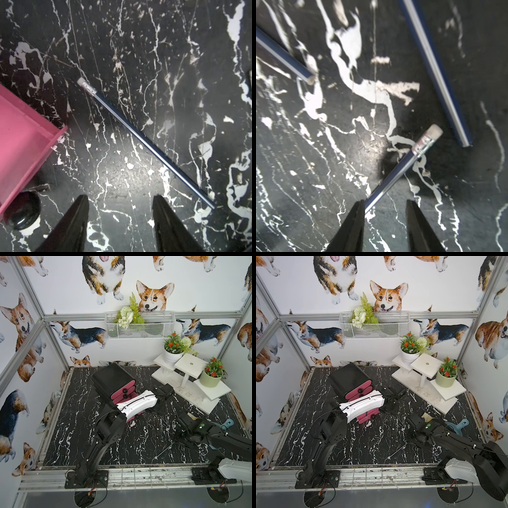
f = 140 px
Query: which one closer to camera, the surface at <476, 243> or the surface at <337, 196>? Answer in a sentence.
Result: The surface at <476, 243> is closer.
Query: Is it the surface at <318, 103> or the surface at <490, 19> that's closer to the camera? Tell me briefly.
Result: The surface at <490, 19>, it seems.
Query: Give me the depth of the pencil at <405, 161>. Answer in a sentence.
Result: The camera is 93 mm from the pencil at <405, 161>.
